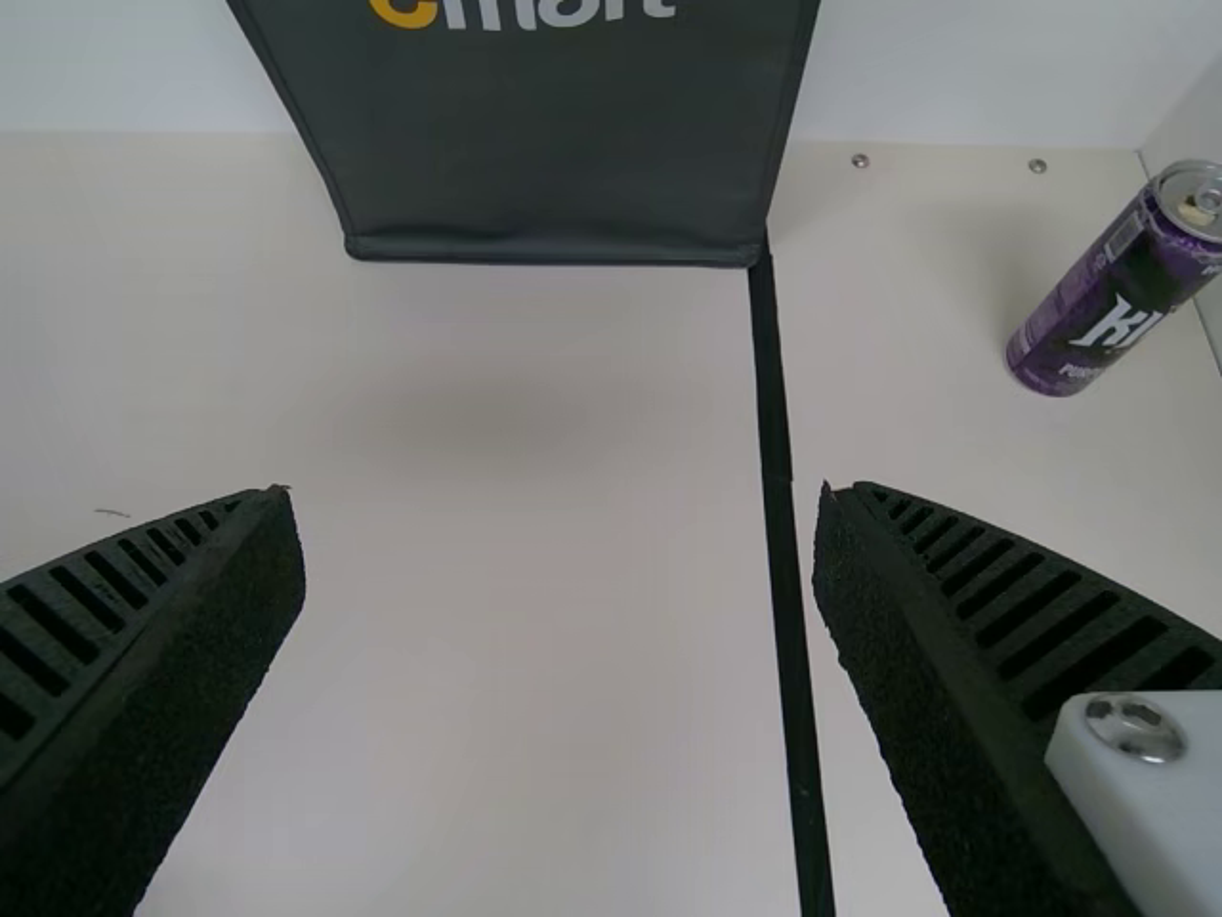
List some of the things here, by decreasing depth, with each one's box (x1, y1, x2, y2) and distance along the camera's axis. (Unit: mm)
black emart bag: [229, 0, 817, 266], 444 mm
purple can: [1006, 160, 1222, 397], 371 mm

